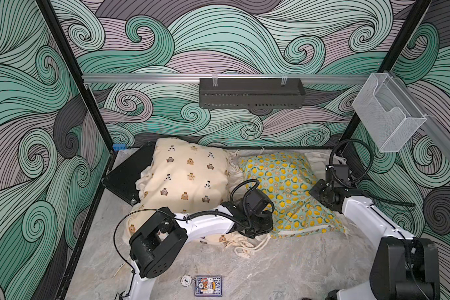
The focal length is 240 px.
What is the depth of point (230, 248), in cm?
90.0
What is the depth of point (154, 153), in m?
1.028
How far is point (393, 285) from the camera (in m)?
0.440
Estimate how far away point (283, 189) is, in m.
0.972
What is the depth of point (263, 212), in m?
0.802
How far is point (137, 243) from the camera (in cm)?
52.0
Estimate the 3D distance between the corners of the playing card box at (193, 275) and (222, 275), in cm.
9.5
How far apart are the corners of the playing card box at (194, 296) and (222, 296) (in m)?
0.092
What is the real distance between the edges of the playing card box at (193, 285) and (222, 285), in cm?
9.5
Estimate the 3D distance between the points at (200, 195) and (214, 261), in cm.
24.6
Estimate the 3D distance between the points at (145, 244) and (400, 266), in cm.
49.2
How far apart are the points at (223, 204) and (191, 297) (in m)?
0.366
